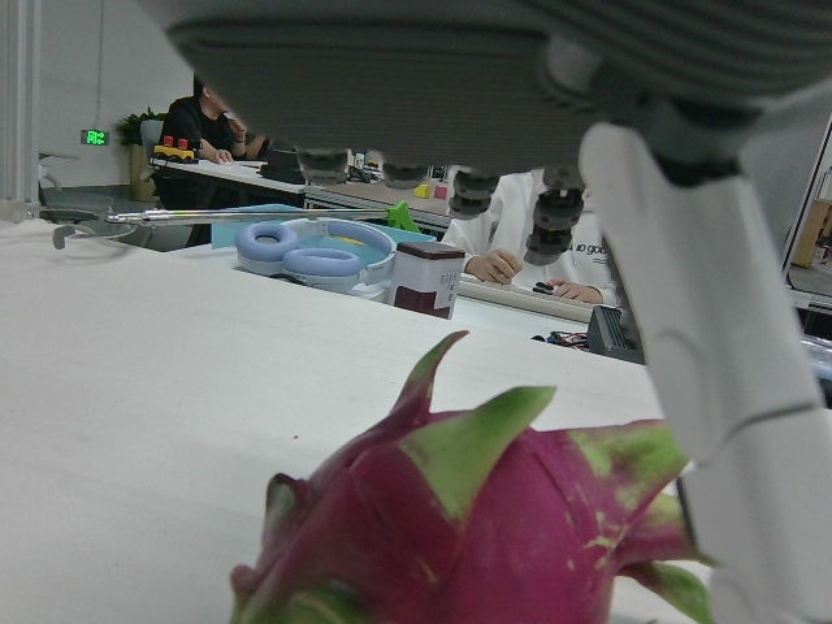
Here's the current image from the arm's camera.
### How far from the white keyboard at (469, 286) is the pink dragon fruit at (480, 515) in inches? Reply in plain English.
The estimated distance from the white keyboard at (469, 286) to the pink dragon fruit at (480, 515) is 39.2 inches.

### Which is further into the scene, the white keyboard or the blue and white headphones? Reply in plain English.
Measured from the camera, the farther of the white keyboard and the blue and white headphones is the white keyboard.

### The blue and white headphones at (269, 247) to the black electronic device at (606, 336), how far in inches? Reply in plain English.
Going straight from the blue and white headphones at (269, 247) to the black electronic device at (606, 336) covers 17.8 inches.

